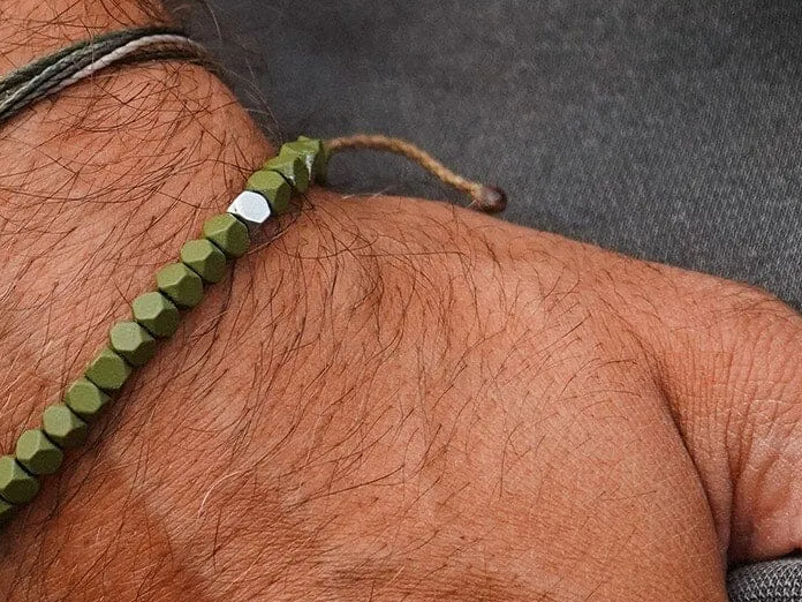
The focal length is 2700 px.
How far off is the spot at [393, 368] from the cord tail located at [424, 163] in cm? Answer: 3 cm
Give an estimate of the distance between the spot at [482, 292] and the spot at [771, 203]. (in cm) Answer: 4 cm
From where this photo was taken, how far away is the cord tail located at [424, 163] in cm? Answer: 31 cm
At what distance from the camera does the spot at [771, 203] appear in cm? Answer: 31 cm
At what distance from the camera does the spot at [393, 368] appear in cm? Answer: 29 cm
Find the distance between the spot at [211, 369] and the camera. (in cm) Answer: 28 cm
